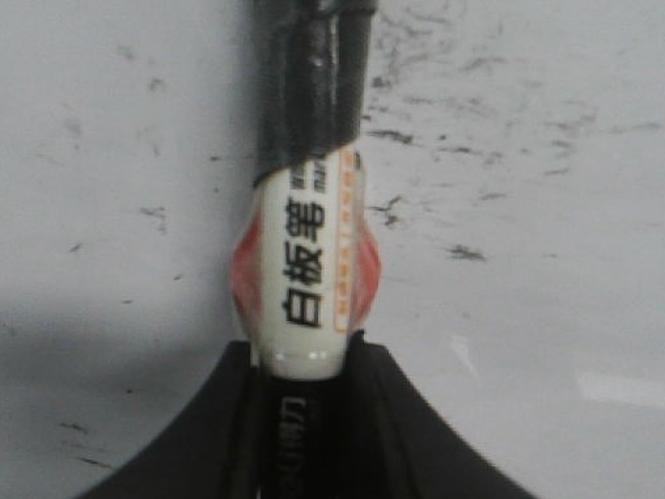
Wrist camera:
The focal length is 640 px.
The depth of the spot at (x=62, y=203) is 0.14 meters.
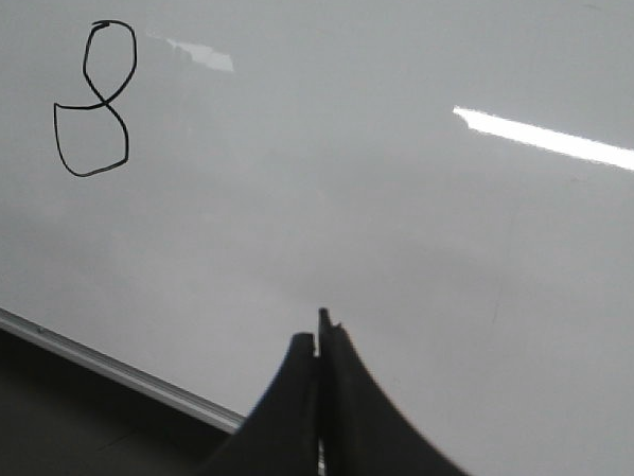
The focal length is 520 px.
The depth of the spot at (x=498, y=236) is 0.34 meters.
